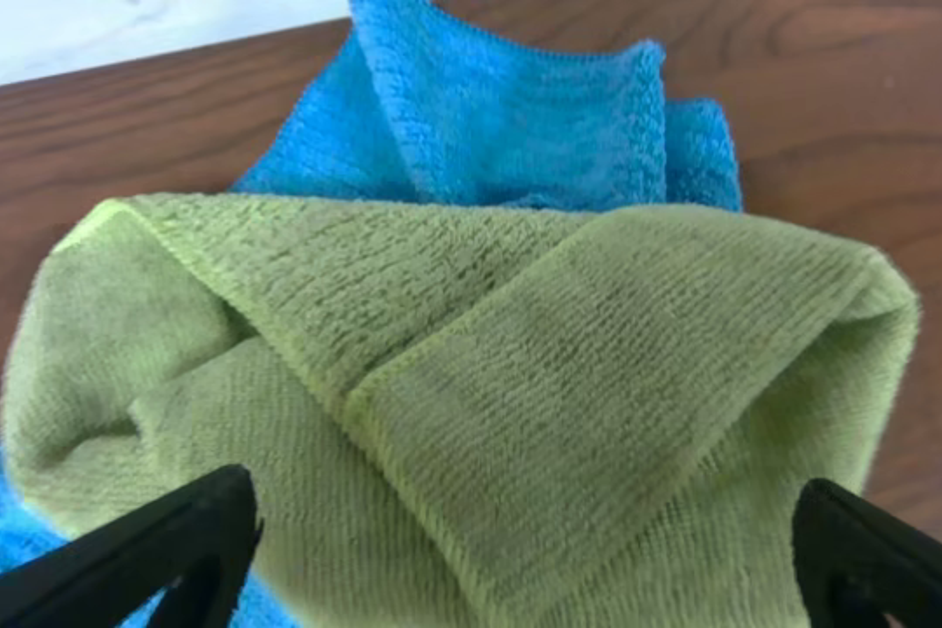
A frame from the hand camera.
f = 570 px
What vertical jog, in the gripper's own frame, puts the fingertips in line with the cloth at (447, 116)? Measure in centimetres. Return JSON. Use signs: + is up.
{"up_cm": 5.3}
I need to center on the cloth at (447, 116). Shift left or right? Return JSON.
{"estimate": "left"}
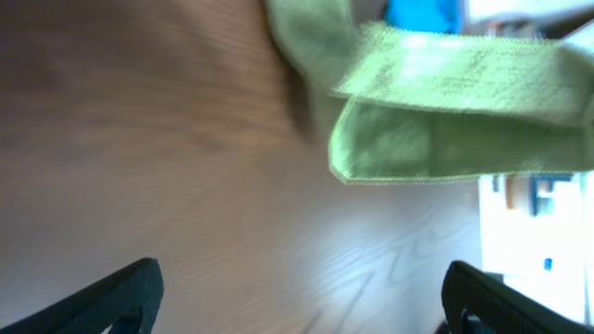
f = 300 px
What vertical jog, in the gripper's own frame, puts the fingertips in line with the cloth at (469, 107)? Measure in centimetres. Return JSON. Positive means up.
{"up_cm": 2.7}
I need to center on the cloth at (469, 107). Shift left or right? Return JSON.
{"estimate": "right"}
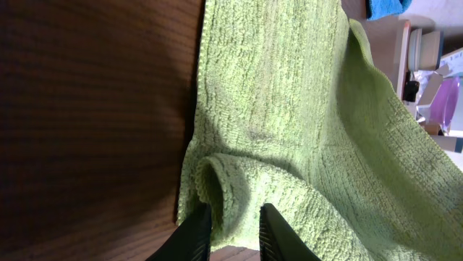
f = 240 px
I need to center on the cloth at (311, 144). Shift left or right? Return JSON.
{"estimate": "right"}
